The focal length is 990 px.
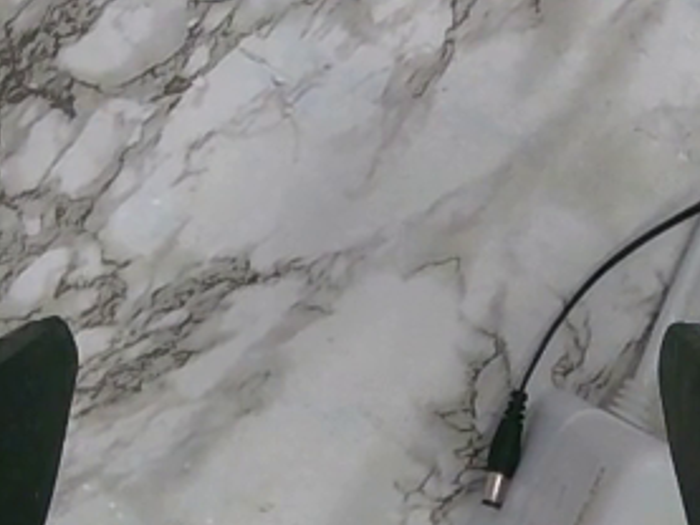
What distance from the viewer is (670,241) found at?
1.005 ft

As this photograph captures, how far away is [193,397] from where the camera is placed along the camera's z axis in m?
0.297

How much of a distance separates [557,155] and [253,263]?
3.88 inches

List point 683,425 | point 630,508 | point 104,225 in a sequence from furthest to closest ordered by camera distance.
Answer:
point 104,225
point 630,508
point 683,425

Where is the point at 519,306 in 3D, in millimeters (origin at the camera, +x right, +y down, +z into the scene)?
(52, 13, 303)

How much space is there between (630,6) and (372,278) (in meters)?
0.118

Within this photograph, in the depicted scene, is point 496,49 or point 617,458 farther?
point 496,49

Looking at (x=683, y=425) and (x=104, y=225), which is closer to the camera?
(x=683, y=425)

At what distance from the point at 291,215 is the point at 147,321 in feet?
0.171

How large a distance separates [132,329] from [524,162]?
128 mm

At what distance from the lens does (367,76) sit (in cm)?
29.8

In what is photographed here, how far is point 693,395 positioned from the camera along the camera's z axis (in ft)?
0.431

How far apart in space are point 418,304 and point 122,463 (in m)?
0.098

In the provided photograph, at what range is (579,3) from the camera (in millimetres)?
303

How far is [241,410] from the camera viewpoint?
298 mm

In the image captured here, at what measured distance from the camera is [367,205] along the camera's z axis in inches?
11.77

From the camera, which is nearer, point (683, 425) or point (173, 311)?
point (683, 425)

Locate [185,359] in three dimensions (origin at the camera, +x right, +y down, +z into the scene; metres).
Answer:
(-0.048, 0.028, 0.296)

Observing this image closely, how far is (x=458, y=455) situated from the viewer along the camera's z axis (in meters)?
0.303

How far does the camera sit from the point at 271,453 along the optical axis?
299mm

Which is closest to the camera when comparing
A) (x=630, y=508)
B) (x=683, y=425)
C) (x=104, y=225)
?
(x=683, y=425)

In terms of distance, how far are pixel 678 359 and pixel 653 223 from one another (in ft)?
0.573

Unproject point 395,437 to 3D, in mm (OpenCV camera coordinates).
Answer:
(14, 53, 301)
